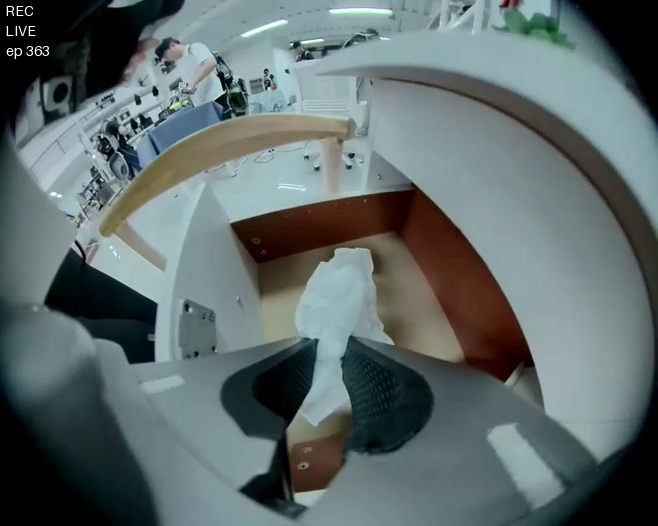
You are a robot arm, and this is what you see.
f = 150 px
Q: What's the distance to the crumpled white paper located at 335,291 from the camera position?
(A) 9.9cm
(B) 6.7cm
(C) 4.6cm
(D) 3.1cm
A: A
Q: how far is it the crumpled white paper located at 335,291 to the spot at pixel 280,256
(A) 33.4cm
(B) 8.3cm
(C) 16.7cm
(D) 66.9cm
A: C
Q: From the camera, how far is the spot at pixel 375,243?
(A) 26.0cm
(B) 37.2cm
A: A
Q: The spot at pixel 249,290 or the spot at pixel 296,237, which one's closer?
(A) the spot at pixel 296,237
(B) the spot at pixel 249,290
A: B
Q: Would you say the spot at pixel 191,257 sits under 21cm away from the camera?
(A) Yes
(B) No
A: A
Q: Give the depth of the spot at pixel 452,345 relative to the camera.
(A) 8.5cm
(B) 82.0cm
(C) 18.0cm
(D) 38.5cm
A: C
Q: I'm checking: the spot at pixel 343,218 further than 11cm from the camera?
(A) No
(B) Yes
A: B
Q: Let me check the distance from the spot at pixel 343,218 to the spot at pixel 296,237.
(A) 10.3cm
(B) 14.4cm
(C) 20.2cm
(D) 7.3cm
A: D
